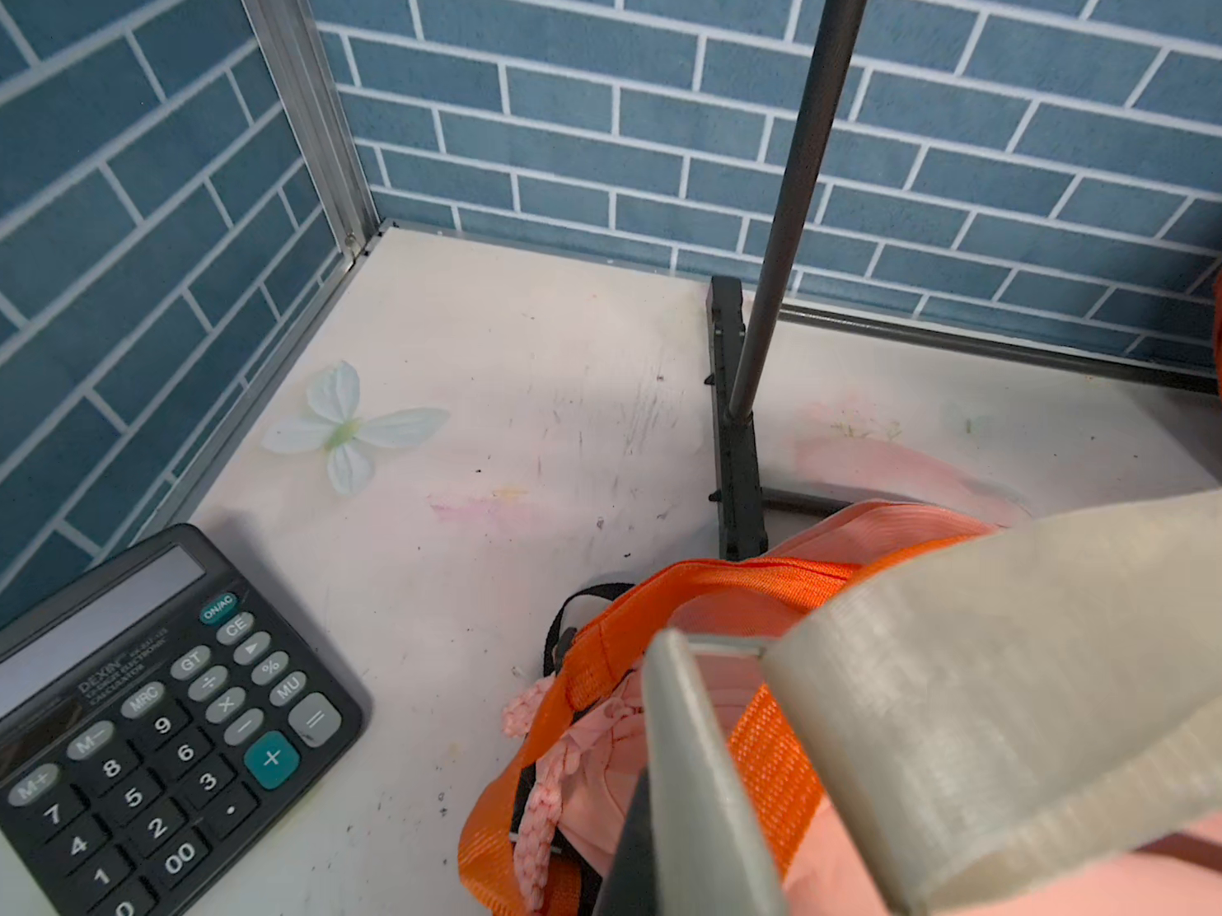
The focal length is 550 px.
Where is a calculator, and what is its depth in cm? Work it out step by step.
Position in the image: (142, 722)
Edges: (47, 599), (243, 853)
Apparent size = sqrt((243 - 47)^2 + (853 - 599)^2) = 321 px
Real size ≈ 14.6 cm
Depth = focal length * real size / apparent size = 550 * 14.6 / 321 = 25.0 cm
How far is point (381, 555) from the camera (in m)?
0.33
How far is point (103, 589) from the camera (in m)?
0.27
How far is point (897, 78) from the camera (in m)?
0.39
